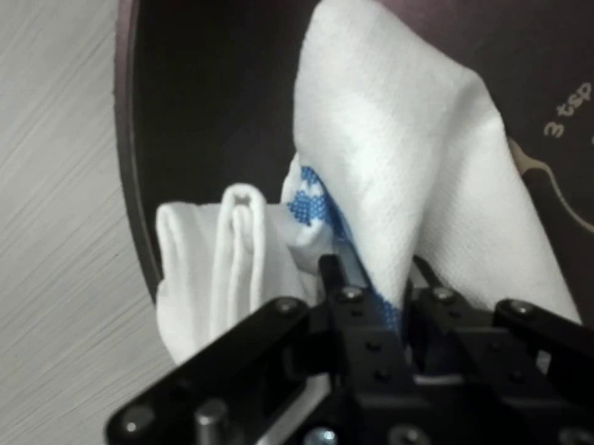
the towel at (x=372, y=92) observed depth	141 mm
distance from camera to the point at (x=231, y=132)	167 mm
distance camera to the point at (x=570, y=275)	161 mm
